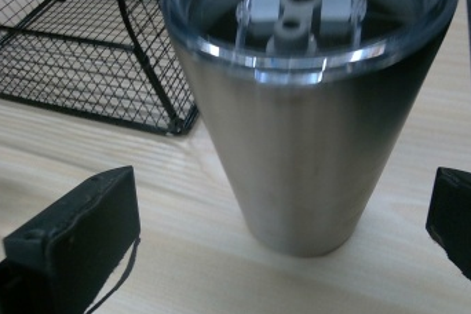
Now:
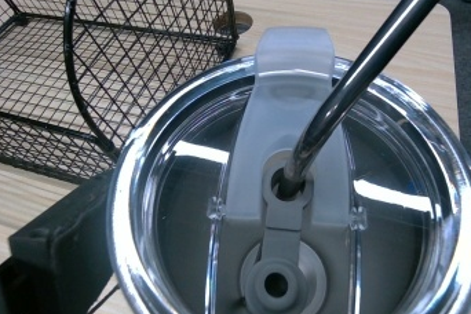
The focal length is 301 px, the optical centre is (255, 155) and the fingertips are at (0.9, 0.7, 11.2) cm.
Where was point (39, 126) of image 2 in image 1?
[85, 41]
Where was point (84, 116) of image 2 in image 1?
[127, 26]
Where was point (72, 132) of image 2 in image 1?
[113, 45]
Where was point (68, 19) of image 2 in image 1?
out of view
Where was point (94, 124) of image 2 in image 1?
[133, 33]
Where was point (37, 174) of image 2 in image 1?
[75, 116]
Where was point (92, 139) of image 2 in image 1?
[131, 49]
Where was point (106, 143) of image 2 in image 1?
[143, 56]
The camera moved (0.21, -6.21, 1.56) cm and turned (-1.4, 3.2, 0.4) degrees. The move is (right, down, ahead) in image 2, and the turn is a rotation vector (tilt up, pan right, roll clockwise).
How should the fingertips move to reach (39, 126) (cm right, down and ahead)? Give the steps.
Same point in image 1: (85, 41)
Lens distortion: small
Without the rotation = (85, 41) rotated by (1.4, -3.2, -0.4) degrees = (59, 30)
Disparity in y = 30 - 126 = -96 px
Pixels from centre = 30 - 155 = -125 px
Depth = (focal length * move down - pixels from centre * move ahead) / disparity = (301 * (-6.21) - (-125) * 1.56) / (-96) = (-1869.21 - (-195)) / (-96) = -1674.21 / (-96) = 17.4 cm
Right of the camera = (x - centre x) * depth / focal length = (39 - 255) * 17.4 / 301 = -12.5 cm
Down from the camera = (y - centre y) * depth / focal length = (126 - 155) * 17.4 / 301 = -1.7 cm
Offset = (right, down, depth) - fingertips = (-12.5, -1.7, 17.4) - (0.9, 0.7, 11.2) = (-13.4, -2.4, 6.2) cm
If I closed now, would that point be between the fingertips? no
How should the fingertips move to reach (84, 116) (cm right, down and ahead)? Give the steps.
Same point in image 1: (127, 26)
Lens distortion: small
Without the rotation = (127, 26) rotated by (1.4, -3.2, -0.4) degrees = (104, 15)
Disparity in y = 15 - 116 = -101 px
Pixels from centre = 15 - 155 = -140 px
Depth = (focal length * move down - pixels from centre * move ahead) / disparity = (301 * (-6.21) - (-140) * 1.56) / (-101) = (-1869.21 - (-218.4)) / (-101) = -1650.81 / (-101) = 16.3 cm
Right of the camera = (x - centre x) * depth / focal length = (84 - 255) * 16.3 / 301 = -9.3 cm
Down from the camera = (y - centre y) * depth / focal length = (116 - 155) * 16.3 / 301 = -2.1 cm
Offset = (right, down, depth) - fingertips = (-9.3, -2.1, 16.3) - (0.9, 0.7, 11.2) = (-10.2, -2.8, 5.1) cm
If I closed now, would that point be between the fingertips? no
